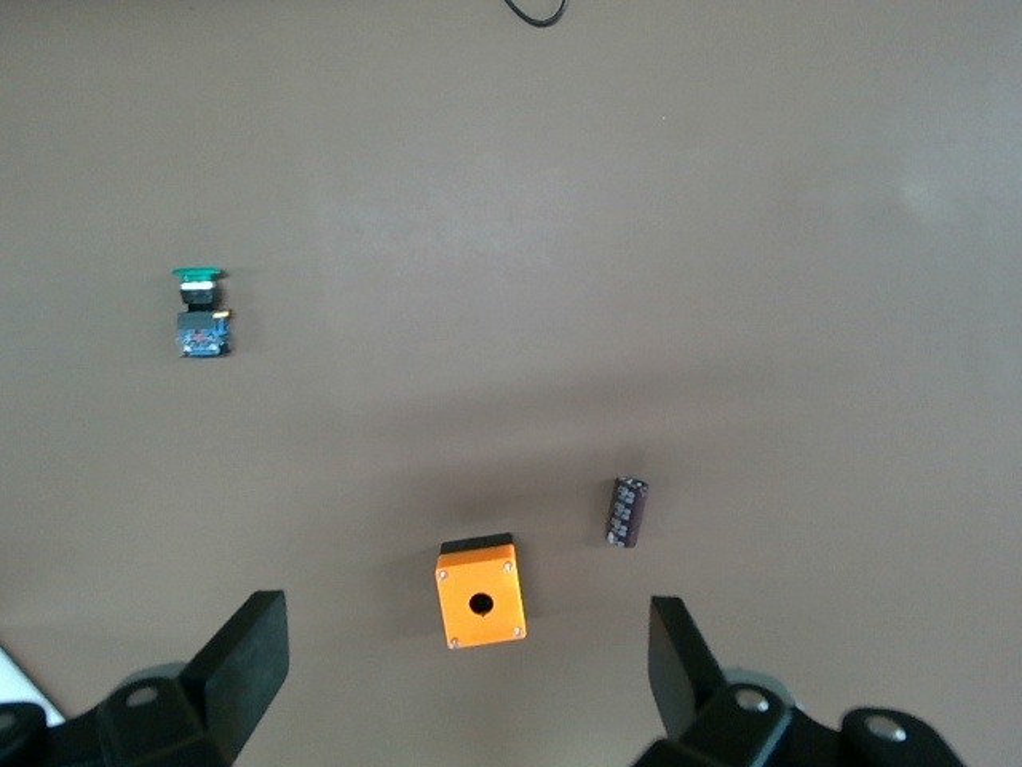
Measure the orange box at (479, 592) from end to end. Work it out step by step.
Physical span ≈ 9.3 cm
Edges: (471, 539), (487, 642)
Apparent span = √((487 - 471)² + (642 - 539)²) = 104 px
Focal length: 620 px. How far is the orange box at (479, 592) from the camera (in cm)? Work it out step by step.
Depth = focal length × physical span / apparent span = 620 × 9.3 / 104 = 55.4 cm
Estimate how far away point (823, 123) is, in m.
0.56
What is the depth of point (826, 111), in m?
0.56
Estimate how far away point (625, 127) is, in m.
0.56
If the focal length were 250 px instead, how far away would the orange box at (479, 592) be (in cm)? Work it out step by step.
Depth = focal length × physical span / apparent span = 250 × 9.3 / 104 = 22.4 cm
